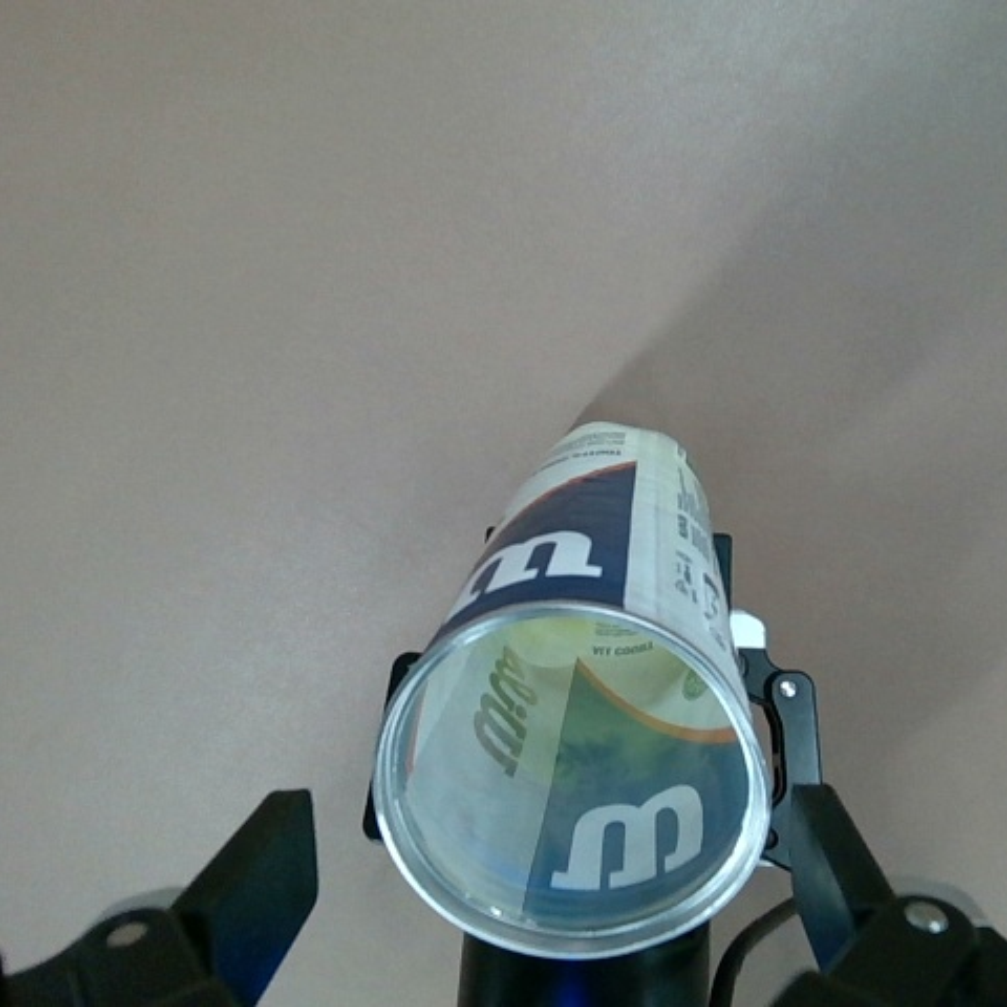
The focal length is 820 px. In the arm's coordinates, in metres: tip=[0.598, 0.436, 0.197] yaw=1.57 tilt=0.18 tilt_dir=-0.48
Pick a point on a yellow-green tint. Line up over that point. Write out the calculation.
Yellow-green tint: pixel (529, 693)
Going straight down, the gripper lands at: (553, 802)
Error right in the picture ≈ -0.008 m
Error up in the picture ≈ 0.015 m
Picture right, in the arm's axes = (cos(yaw), sin(yaw)) = (cos(1.57), sin(1.57)) = (0.001, 1.000)
Picture up, in the arm's axes = (-sin(yaw), cos(yaw)) = (-1.000, 0.001)
Move = error right * picture right + error up * picture up = -0.008 * (0.001, 1.000) + 0.015 * (-1.000, 0.001) = (-0.015, -0.008) m
Goal = tip + move = (0.598, 0.436) + (-0.015, -0.008) = (0.583, 0.428) m
Length of the move = sqrt((-0.015)^2 + (-0.008)^2) = 0.017 m
Lined up already (within 0.02 m)? 0.017 < 0.02, so yes
